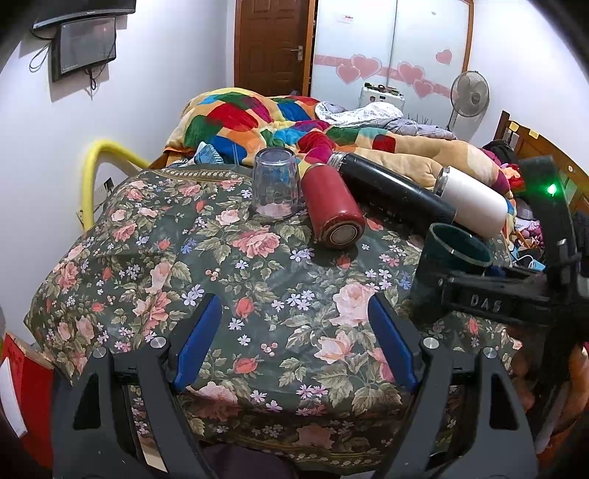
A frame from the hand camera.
Operator: Sweeping the red flask farther from the dark green cup: fingers go on which side of the red flask, right or left, in the camera view?
Robot: right
Operator: In a pixel editor, which arrow, left or right, would you hold to drag a marker placed on the red flask over to the dark green cup?
Robot: right
